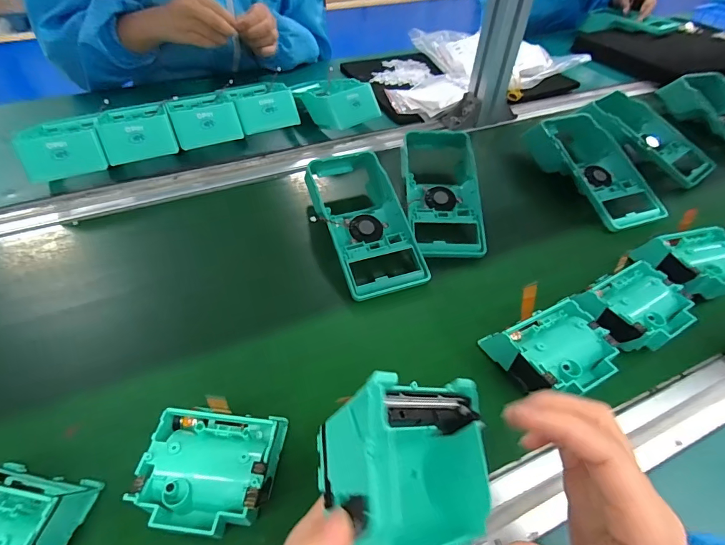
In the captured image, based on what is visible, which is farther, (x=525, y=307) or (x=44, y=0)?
(x=44, y=0)

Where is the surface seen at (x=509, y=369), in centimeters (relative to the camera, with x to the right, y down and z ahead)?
(11.6, 7.6, 31.1)

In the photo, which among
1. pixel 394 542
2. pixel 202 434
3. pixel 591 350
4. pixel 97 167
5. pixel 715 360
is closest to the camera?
pixel 394 542

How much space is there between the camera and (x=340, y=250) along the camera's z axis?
38.3 centimetres

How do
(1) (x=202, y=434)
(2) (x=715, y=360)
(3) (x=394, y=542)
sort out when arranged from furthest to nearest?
(2) (x=715, y=360)
(1) (x=202, y=434)
(3) (x=394, y=542)

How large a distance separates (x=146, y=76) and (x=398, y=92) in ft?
1.445

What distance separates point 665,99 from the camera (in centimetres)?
66.1

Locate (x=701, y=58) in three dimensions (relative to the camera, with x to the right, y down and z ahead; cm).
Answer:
(75.4, -47.6, 88.1)

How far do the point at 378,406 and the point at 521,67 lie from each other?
0.719 metres

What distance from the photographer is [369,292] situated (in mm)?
369

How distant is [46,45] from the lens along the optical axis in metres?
0.598

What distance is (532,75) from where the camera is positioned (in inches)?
26.71

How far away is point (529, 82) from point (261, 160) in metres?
0.470

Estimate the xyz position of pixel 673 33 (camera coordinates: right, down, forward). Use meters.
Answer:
(0.700, -0.537, 0.891)

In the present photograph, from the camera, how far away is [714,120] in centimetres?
59.6

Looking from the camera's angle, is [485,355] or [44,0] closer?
[485,355]

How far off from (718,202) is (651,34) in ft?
1.488

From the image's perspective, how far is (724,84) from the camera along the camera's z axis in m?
0.639

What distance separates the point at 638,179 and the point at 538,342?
0.311 meters

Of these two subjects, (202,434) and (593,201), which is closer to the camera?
(202,434)

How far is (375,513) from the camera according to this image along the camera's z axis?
0.144 m

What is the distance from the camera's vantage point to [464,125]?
59.2 cm

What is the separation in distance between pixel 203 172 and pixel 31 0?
0.410 m
